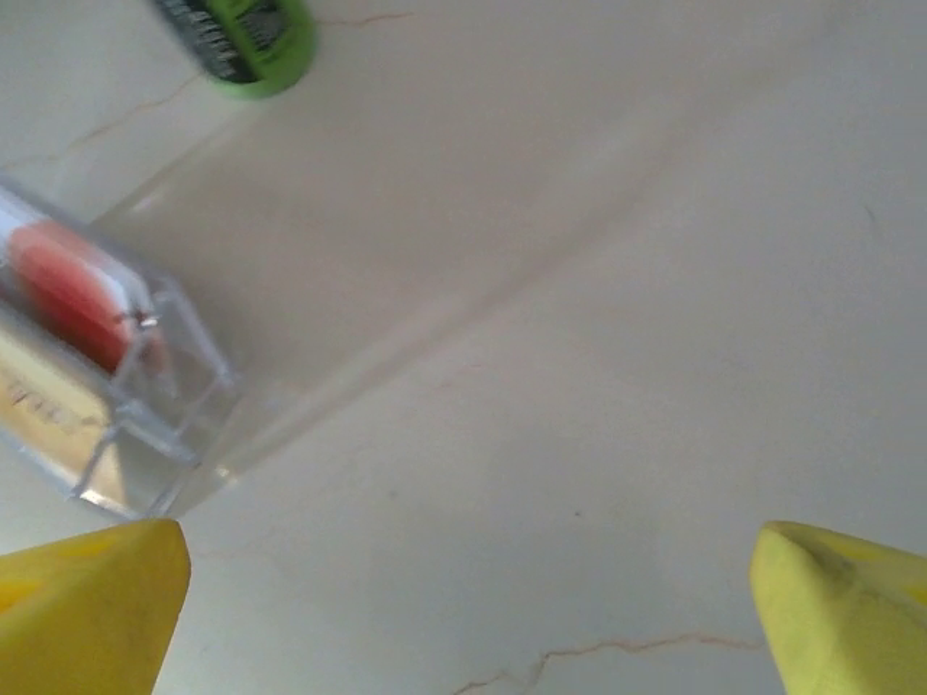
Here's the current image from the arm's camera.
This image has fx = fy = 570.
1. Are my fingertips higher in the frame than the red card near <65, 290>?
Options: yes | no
no
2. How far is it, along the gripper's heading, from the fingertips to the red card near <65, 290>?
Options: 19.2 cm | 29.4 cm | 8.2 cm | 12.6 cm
8.2 cm
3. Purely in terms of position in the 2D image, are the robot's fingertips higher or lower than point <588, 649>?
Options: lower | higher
higher
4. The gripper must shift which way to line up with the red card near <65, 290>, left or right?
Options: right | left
left
